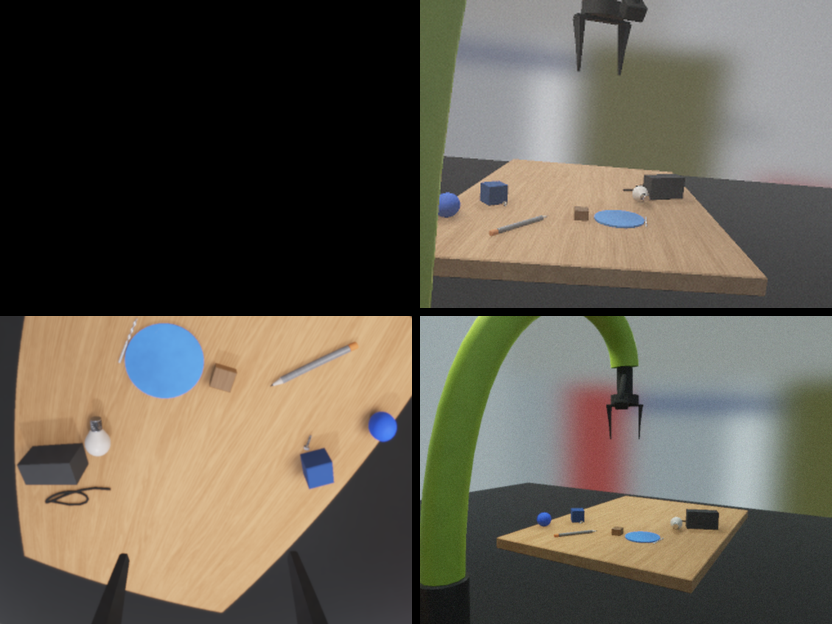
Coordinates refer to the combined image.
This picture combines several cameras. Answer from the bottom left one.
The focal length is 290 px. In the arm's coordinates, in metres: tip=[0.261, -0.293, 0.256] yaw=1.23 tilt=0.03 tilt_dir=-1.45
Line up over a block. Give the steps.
Block: at (223, 378)
Going straight down, the gripper lands at: (211, 378)
Error right in the image ≈ 0.013 m
Error up in the image ≈ 0.002 m
Image right, in the arm's axes = (cos(yaw), sin(yaw)) = (cos(1.23), sin(1.23)) = (0.334, 0.942)
Image up, in the arm's axes = (-sin(yaw), cos(yaw)) = (-0.942, 0.334)
Move = error right * image right + error up * image up = 0.013 * (0.334, 0.942) + 0.002 * (-0.942, 0.334) = (0.002, 0.013) m
New position = tip + move = (0.261, -0.293) + (0.002, 0.013) = (0.263, -0.280) m
Length of the move = sqrt(0.002^2 + 0.013^2) = 0.013 m
Lined up already (within 0.02 m)? 0.013 < 0.02, so yes
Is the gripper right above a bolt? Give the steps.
Bolt: at (306, 445)
Going straight down, the gripper lands at: (211, 378)
Error right in the image ≈ 0.138 m
Error up in the image ≈ -0.100 m
Image right, in the arm's axes = (cos(yaw), sin(yaw)) = (cos(1.23), sin(1.23)) = (0.334, 0.942)
Image up, in the arm's axes = (-sin(yaw), cos(yaw)) = (-0.942, 0.334)
Move = error right * image right + error up * image up = 0.138 * (0.334, 0.942) + (-0.100) * (-0.942, 0.334) = (0.140, 0.097) m
New position = tip + move = (0.261, -0.293) + (0.140, 0.097) = (0.401, -0.196) m
Length of the move = sqrt(0.140^2 + 0.097^2) = 0.170 m
Lined up (within 0.02 m)? 0.170 >= 0.02, so no
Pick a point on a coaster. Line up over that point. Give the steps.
Coaster: at (164, 360)
Going straight down, the gripper lands at: (211, 378)
Error right in the image ≈ -0.057 m
Error up in the image ≈ 0.021 m
Image right, in the arm's axes = (cos(yaw), sin(yaw)) = (cos(1.23), sin(1.23)) = (0.334, 0.942)
Image up, in the arm's axes = (-sin(yaw), cos(yaw)) = (-0.942, 0.334)
Move = error right * image right + error up * image up = -0.057 * (0.334, 0.942) + 0.021 * (-0.942, 0.334) = (-0.039, -0.047) m
New position = tip + move = (0.261, -0.293) + (-0.039, -0.047) = (0.222, -0.340) m
Length of the move = sqrt((-0.039)^2 + (-0.047)^2) = 0.061 m
Lined up already (within 0.02 m)? 0.061 >= 0.02, so no
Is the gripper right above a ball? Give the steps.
Ball: at (382, 426)
Going straight down, the gripper lands at: (211, 378)
Error right in the image ≈ 0.233 m
Error up in the image ≈ -0.044 m
Image right, in the arm's axes = (cos(yaw), sin(yaw)) = (cos(1.23), sin(1.23)) = (0.334, 0.942)
Image up, in the arm's axes = (-sin(yaw), cos(yaw)) = (-0.942, 0.334)
Move = error right * image right + error up * image up = 0.233 * (0.334, 0.942) + (-0.044) * (-0.942, 0.334) = (0.119, 0.205) m
New position = tip + move = (0.261, -0.293) + (0.119, 0.205) = (0.380, -0.088) m
Length of the move = sqrt(0.119^2 + 0.205^2) = 0.237 m
Lined up (within 0.02 m)? 0.237 >= 0.02, so no
